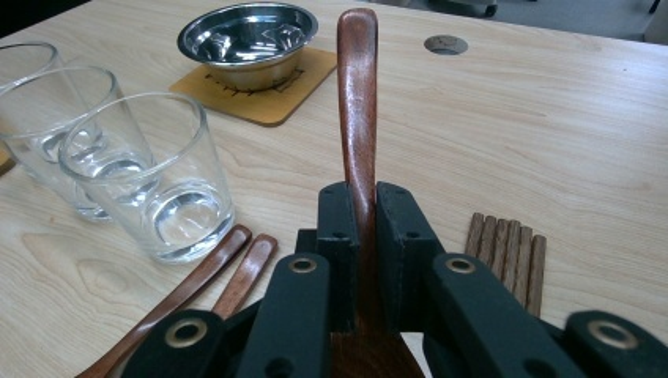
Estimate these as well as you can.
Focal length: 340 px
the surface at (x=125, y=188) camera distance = 16 cm
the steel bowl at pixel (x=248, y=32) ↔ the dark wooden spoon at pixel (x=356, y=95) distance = 31 cm
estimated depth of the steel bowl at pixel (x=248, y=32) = 37 cm
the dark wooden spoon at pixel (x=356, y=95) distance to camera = 11 cm
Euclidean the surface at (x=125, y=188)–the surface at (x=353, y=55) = 12 cm
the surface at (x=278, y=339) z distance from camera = 5 cm
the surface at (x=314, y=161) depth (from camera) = 28 cm
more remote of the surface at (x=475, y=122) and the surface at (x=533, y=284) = The surface at (x=475, y=122)
